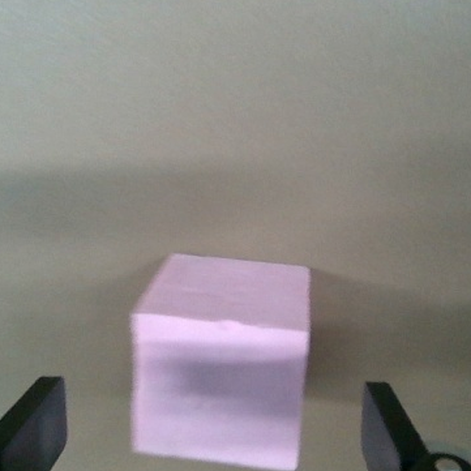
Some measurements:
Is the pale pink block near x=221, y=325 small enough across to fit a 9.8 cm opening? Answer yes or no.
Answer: Yes.
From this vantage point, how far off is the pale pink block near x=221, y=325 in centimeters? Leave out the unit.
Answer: 17.3
